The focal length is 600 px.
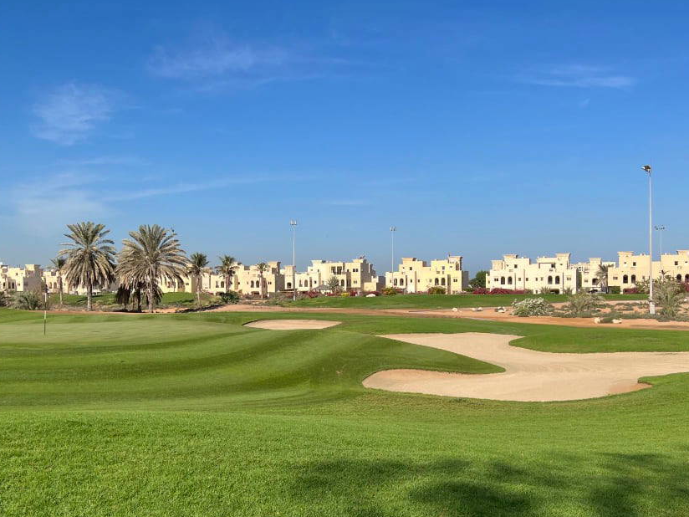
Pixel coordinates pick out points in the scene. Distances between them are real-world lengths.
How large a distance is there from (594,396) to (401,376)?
272 inches

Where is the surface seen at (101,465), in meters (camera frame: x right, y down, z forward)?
(-2.72, 2.32, 6.49)

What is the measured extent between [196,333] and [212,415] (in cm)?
1960

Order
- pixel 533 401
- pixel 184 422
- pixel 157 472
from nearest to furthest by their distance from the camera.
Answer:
1. pixel 157 472
2. pixel 184 422
3. pixel 533 401

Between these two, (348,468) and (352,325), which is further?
(352,325)

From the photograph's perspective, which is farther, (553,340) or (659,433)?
(553,340)

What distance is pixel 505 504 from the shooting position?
622cm

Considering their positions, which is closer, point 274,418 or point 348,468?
point 348,468

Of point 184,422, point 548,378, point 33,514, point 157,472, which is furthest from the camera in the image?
point 548,378

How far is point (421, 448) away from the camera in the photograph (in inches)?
343

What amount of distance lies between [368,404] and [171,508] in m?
12.5

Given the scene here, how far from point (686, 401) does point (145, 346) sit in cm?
1935

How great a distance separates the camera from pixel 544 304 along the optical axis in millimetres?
67128

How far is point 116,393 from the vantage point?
689 inches

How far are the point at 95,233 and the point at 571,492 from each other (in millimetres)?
71234

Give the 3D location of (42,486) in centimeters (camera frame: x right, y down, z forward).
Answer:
(-304, 230, 578)

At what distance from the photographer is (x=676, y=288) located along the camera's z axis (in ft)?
237

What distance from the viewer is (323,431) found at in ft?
32.6

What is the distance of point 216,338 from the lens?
28.3 metres

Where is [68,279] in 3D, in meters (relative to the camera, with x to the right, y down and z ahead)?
(-33.13, 2.60, 70.43)

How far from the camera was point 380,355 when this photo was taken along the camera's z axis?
25572 millimetres

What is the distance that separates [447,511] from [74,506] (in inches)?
143

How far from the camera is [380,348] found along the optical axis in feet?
88.4
